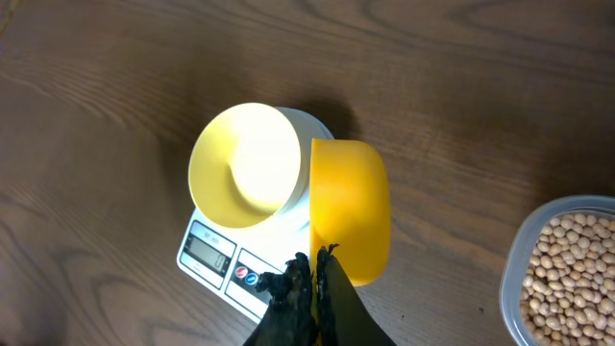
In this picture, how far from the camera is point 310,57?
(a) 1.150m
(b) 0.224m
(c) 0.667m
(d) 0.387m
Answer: d
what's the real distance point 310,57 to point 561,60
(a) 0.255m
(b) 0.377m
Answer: a
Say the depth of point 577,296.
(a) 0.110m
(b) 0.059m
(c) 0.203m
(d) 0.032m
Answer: c
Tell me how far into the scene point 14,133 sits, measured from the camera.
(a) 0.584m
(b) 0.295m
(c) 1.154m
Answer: a
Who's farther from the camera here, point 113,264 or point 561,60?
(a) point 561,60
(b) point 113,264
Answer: b
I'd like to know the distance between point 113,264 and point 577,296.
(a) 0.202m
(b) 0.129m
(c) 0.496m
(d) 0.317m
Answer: c
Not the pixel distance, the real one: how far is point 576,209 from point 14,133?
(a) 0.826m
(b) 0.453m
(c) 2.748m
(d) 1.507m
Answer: a
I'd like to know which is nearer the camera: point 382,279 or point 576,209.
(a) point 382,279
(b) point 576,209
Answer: b
